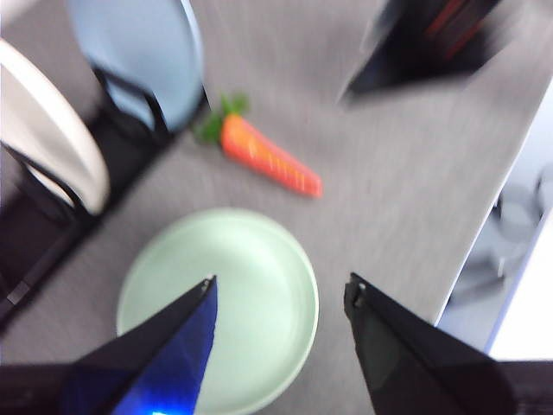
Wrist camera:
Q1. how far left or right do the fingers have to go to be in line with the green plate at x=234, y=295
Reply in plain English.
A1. The lateral offset of the green plate at x=234, y=295 from the gripper fingertips is 2.0 inches left.

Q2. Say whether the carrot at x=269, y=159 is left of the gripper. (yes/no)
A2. yes

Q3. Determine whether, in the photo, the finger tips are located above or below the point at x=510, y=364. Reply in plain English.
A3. In the photo, the finger tips are above the point at x=510, y=364.

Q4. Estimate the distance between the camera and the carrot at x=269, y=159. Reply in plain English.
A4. From the viewpoint of this photo, the carrot at x=269, y=159 is 17.3 inches away.

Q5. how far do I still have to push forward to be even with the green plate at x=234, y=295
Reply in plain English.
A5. The forward offset of the green plate at x=234, y=295 from the gripper's fingertips along the approach axis is 9.5 inches.

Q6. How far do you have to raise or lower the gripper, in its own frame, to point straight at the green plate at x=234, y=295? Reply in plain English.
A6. The TCP, moving up or down in the tool frame to center on the green plate at x=234, y=295, needs to go 6.0 inches down.

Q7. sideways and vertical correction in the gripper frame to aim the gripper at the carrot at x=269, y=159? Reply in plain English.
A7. Aligning the claw with the carrot at x=269, y=159 in the tool frame takes 0.7 inches left and 1.3 inches down.

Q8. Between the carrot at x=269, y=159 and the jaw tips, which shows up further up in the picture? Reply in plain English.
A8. In the picture, the carrot at x=269, y=159 appears further up.

